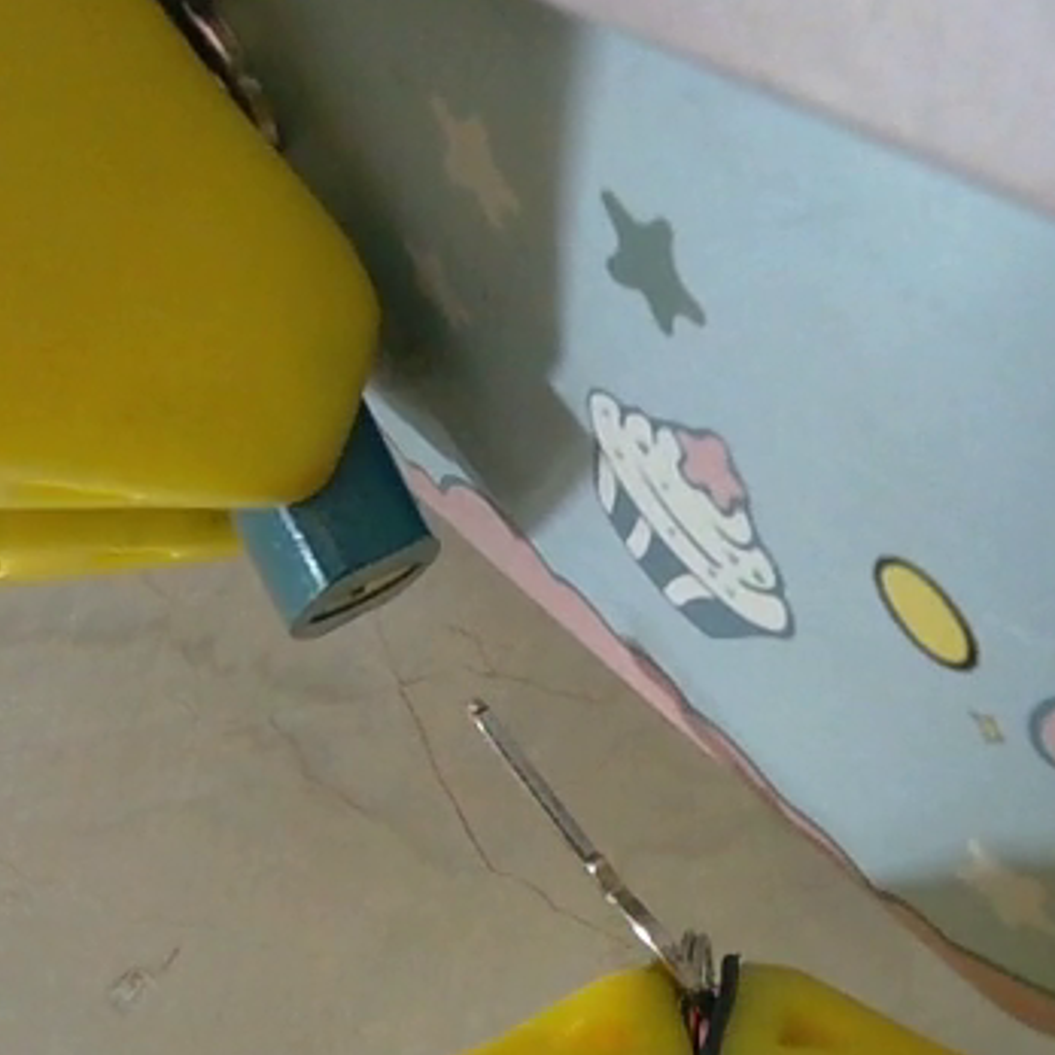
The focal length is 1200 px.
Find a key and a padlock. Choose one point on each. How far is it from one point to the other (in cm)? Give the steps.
Key: pixel (557, 816), depth: about 14.2 cm
Padlock: pixel (345, 554), depth: about 7.7 cm
Gap across the image: about 3.0 cm
Depth gap = 14.2 - 7.7 = 6.5 cm
Total distance = sqrt(gap across the image^2 + depth gap^2) = sqrt(3.0^2 + 6.5^2) = 7.2 cm
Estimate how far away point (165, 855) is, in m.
0.17
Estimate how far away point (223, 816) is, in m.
0.16
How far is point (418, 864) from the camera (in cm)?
14.9
